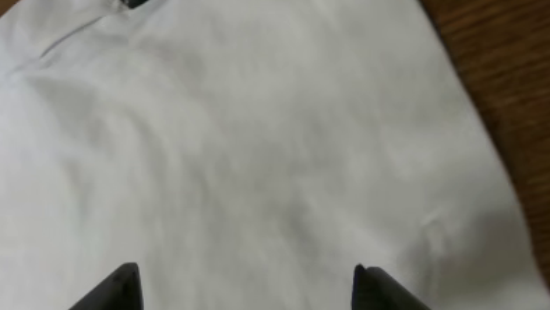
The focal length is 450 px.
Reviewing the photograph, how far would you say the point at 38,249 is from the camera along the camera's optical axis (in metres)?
0.196

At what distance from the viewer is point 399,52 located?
129mm

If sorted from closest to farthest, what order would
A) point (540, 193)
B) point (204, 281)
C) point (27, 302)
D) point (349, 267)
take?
point (540, 193) → point (349, 267) → point (204, 281) → point (27, 302)

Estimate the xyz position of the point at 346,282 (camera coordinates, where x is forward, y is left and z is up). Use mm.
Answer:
(135, -21, -37)

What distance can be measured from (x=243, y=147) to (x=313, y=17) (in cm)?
4.8

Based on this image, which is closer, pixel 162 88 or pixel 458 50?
pixel 458 50

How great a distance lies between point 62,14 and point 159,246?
10.9 centimetres

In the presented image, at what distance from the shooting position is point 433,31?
12.5cm

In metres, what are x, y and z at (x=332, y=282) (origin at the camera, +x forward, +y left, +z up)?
(0.137, -0.017, -0.037)

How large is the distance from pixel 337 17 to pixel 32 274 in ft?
0.551

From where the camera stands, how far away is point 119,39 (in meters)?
0.173

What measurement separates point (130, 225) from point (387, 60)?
4.30 inches

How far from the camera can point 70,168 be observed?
185mm

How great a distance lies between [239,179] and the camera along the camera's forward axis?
0.495ft

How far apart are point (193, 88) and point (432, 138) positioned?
3.19 inches

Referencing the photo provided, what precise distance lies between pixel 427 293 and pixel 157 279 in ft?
0.302

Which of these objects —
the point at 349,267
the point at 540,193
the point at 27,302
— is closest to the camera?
the point at 540,193

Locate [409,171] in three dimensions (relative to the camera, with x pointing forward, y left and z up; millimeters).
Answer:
(128, -37, -4)

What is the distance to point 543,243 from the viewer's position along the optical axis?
0.372 feet

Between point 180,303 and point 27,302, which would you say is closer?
point 180,303

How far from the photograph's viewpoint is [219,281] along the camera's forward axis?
0.153 meters

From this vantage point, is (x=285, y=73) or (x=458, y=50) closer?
(x=458, y=50)

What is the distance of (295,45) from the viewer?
5.65 inches
